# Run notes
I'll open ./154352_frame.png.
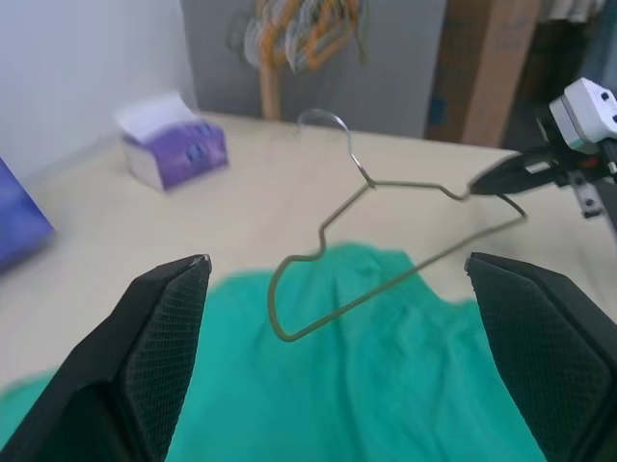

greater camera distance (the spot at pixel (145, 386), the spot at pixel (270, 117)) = The spot at pixel (270, 117).
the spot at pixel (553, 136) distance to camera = 31.6 cm.
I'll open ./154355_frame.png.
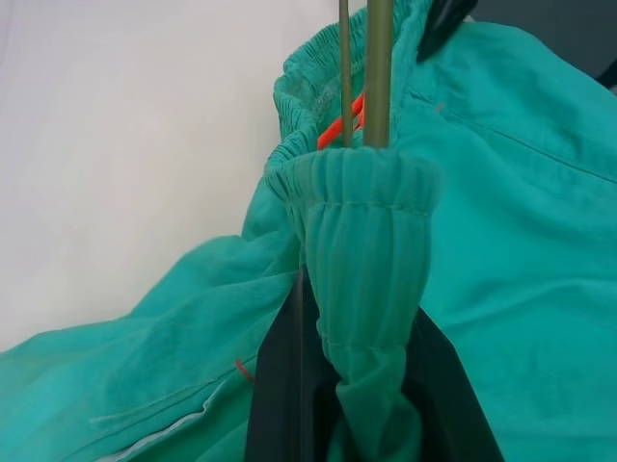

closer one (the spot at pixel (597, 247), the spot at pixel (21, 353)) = The spot at pixel (597, 247).
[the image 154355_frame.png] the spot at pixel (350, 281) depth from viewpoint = 5.7 cm.
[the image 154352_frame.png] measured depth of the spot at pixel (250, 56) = 61.1 cm.
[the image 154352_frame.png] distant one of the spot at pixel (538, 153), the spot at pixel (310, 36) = The spot at pixel (310, 36).
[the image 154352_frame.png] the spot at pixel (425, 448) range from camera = 23.0 cm.
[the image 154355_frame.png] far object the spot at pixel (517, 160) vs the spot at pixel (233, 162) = The spot at pixel (233, 162).
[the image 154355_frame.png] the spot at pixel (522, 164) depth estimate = 15.0 cm.
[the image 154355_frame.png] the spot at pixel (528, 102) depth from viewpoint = 16.0 cm.
